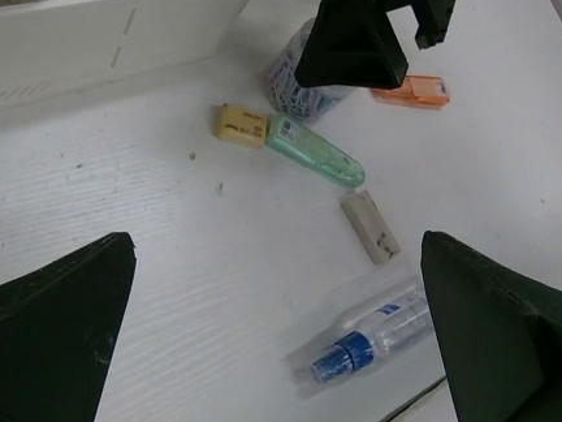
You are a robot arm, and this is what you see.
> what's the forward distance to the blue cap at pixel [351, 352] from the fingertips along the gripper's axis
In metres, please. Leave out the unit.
0.038
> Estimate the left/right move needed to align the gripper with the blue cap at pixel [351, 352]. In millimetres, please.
right 42
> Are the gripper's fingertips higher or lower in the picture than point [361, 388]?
higher
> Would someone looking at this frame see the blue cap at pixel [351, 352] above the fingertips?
no
